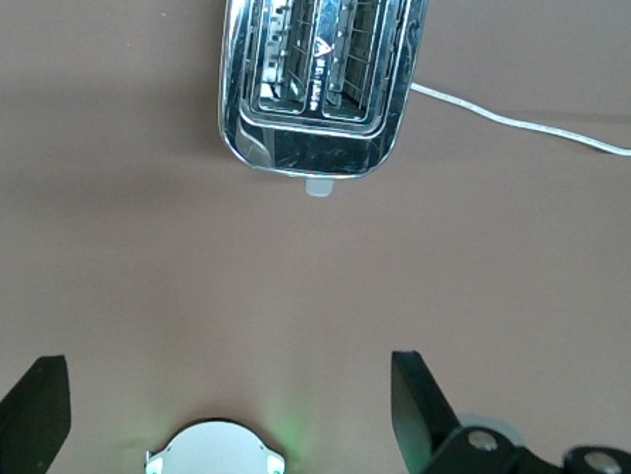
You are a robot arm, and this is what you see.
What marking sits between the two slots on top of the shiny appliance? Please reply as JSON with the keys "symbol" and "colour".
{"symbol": "triangular logo", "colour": "white"}
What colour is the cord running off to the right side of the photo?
The cord is white.
Can you confirm the toaster located at (x=327, y=12) lies to the right of the end effector? Write 1 for yes and 0 for no.
1
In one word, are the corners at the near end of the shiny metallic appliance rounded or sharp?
Rounded
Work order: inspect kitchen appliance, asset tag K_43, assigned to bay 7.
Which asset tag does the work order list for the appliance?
Asset tag K_43
